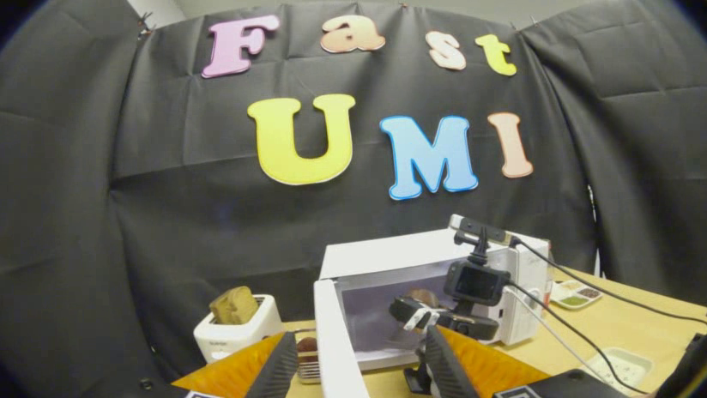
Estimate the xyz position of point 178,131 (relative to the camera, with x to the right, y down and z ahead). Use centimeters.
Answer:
(-56.7, -25.5, 73.8)

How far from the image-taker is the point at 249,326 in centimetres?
43.3

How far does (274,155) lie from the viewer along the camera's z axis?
2.664 ft

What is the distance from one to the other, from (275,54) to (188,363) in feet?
4.349

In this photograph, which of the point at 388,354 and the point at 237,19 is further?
the point at 237,19

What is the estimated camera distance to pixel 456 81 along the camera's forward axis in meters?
1.004

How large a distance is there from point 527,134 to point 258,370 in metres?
1.334

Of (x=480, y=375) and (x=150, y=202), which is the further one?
(x=150, y=202)

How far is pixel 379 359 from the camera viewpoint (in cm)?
47.0

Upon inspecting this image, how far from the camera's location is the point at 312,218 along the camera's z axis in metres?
0.824

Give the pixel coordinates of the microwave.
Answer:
(427, 285)

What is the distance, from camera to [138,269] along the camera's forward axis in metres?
0.652

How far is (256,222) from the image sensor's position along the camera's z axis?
77.8 cm

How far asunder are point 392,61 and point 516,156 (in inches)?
26.63

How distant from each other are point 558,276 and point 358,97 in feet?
3.333

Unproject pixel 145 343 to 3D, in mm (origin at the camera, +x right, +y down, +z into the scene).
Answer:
(-676, 515, 566)

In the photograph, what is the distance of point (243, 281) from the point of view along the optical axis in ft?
2.461

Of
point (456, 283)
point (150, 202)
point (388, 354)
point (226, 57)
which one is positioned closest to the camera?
point (456, 283)
